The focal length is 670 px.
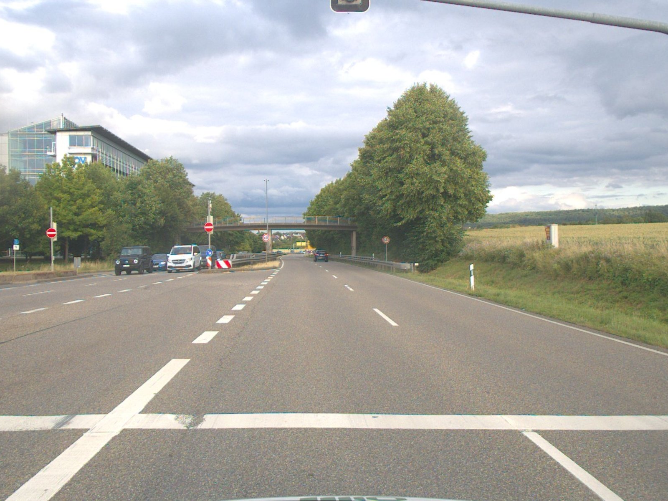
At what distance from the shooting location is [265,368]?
862 centimetres

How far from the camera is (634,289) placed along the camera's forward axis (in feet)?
69.2

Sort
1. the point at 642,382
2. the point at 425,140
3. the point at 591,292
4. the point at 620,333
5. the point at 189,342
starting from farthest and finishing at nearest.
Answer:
the point at 425,140, the point at 591,292, the point at 620,333, the point at 189,342, the point at 642,382

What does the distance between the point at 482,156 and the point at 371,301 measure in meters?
33.6

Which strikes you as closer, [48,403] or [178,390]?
[48,403]

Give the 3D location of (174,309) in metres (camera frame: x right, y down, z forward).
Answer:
(-4.16, 1.45, 17.46)

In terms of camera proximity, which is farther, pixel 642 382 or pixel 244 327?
pixel 244 327

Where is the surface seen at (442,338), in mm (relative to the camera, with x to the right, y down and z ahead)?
(1901, 1471, 11851)

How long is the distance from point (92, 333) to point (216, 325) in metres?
2.46

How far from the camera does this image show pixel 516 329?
13.4 metres

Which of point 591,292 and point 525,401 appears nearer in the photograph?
point 525,401

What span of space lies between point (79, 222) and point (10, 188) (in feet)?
57.8

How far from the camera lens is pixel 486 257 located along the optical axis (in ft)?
130

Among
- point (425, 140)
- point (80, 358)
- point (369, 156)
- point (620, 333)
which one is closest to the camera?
point (80, 358)

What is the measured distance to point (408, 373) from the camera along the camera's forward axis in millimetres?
8492

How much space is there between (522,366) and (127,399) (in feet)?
17.0

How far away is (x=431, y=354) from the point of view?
9978 mm

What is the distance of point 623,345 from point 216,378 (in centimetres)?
701

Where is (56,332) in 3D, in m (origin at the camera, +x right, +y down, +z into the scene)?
(-5.09, 1.44, 12.25)

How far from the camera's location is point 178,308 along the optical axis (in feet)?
57.3

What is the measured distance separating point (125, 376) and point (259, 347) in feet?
9.05

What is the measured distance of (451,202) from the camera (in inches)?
1929

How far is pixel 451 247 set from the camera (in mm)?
48869
